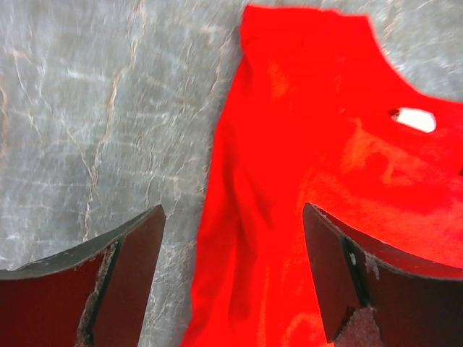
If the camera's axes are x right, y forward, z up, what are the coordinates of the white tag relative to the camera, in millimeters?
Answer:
(133, 202, 40)
